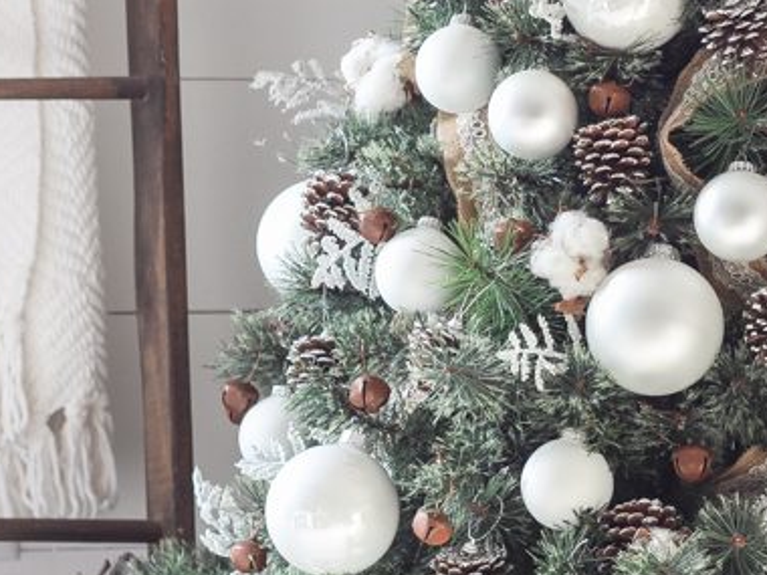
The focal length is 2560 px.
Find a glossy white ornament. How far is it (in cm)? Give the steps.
Pixel: (654, 325)
Endpoints: (596, 291), (715, 360)
Size in pixels = √((715 - 596)² + (360 - 291)²) = 138 px
Actual size ≈ 10.0 cm
Depth = focal length · actual size / size in pixels = 2560 · 10.0 / 138 = 185.5 cm
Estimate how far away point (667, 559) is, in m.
1.859
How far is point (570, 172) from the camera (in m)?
1.966
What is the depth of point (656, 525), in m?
1.899
